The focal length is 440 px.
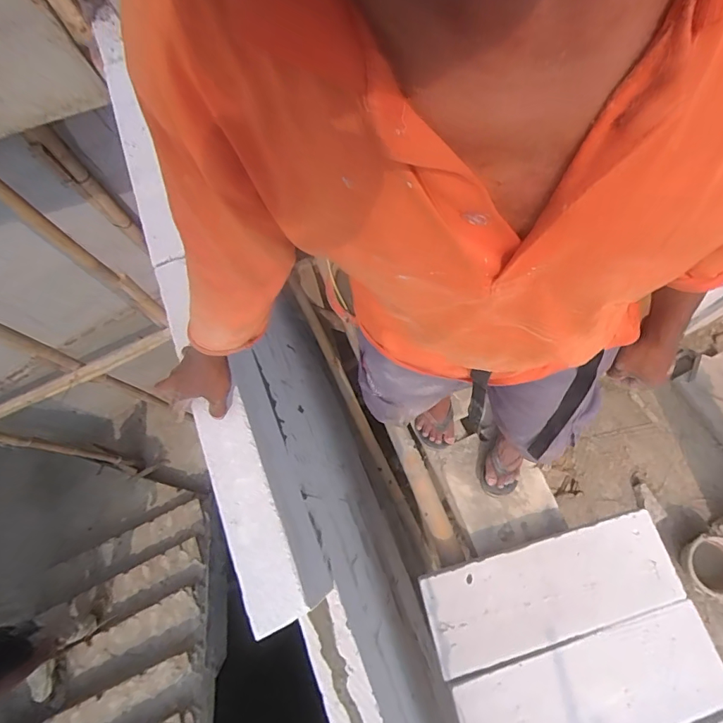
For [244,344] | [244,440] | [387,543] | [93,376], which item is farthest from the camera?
[93,376]

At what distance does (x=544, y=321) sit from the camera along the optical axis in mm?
293

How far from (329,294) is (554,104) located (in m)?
1.12

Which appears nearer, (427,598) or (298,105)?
(298,105)

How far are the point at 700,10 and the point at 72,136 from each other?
102.33 inches

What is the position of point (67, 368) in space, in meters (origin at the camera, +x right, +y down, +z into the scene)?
(-1.476, 0.019, 2.393)

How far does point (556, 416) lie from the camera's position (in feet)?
2.08

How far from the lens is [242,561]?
63.8 cm

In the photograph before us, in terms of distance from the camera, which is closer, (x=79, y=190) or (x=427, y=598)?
(x=427, y=598)

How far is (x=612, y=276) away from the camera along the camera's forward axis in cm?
23.1

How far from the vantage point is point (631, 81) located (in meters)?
0.14

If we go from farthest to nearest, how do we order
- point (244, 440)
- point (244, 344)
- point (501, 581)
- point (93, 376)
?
point (93, 376)
point (501, 581)
point (244, 440)
point (244, 344)

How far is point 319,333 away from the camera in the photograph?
165.3 cm

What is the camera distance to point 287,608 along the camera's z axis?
616 millimetres

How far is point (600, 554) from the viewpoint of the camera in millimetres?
1040

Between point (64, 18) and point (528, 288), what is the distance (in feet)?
4.62

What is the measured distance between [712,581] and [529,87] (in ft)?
9.18

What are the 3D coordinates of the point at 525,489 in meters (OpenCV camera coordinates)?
(0.438, 0.332, 1.180)

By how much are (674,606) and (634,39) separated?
125.1 centimetres

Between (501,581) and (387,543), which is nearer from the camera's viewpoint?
(501,581)

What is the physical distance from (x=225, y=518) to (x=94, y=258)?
1.92 meters

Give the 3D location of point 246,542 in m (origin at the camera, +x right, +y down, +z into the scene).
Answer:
(-0.152, 0.241, 0.649)

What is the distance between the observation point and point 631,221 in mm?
195
